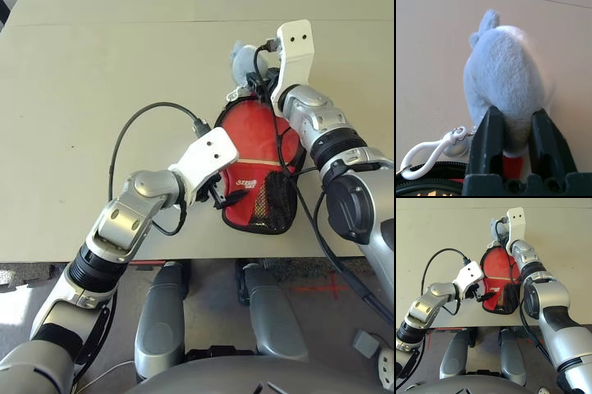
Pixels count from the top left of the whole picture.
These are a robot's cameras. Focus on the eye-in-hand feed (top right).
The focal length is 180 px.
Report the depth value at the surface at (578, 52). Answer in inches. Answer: 8 inches
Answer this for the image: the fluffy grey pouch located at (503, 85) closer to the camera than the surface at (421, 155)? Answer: yes
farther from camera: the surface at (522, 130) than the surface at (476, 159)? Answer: yes
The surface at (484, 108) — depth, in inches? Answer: 5 inches
